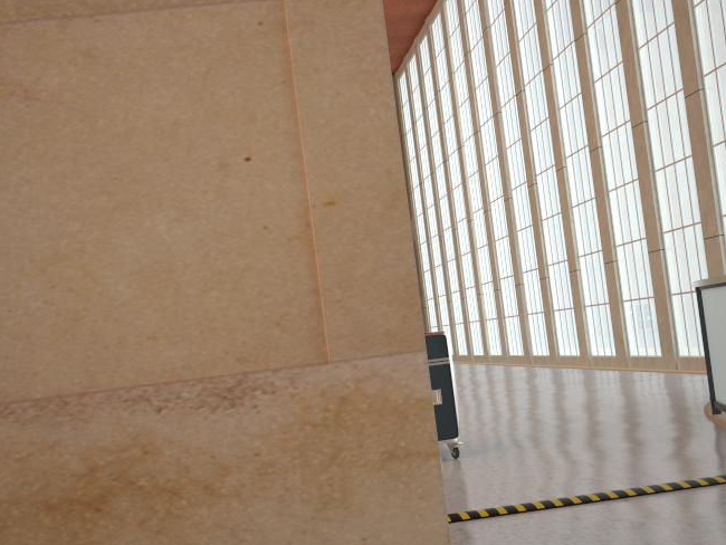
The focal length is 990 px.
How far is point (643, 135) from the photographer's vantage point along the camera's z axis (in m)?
27.3

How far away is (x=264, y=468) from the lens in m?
5.36

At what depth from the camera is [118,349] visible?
5.35 meters

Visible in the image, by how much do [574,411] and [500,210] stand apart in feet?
88.6

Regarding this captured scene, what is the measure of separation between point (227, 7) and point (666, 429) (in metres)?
8.67

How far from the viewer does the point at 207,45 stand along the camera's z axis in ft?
18.2

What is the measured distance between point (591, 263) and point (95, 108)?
28.5m

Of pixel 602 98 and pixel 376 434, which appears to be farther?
pixel 602 98

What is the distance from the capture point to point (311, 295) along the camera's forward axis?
551 cm

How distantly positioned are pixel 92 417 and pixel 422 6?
46.2 meters

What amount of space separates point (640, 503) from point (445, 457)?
14.3 feet

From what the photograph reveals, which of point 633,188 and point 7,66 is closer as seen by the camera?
point 7,66

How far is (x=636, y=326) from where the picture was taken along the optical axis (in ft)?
96.8

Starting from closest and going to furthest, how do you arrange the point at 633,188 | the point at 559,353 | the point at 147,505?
the point at 147,505 < the point at 633,188 < the point at 559,353

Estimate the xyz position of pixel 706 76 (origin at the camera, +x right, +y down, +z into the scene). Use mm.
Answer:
(8107, -4618, 23934)

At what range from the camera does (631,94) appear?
27.8m

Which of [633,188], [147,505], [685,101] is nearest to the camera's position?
[147,505]

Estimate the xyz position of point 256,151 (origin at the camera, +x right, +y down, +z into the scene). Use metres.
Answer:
(-0.60, -0.67, 5.53)

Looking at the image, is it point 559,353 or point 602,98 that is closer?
point 602,98

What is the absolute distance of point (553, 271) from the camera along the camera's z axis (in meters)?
36.3

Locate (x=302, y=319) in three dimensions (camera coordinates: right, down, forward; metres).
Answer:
(-0.34, 0.27, 5.49)

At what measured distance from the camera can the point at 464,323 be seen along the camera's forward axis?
165 ft

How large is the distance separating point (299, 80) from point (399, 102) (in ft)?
184
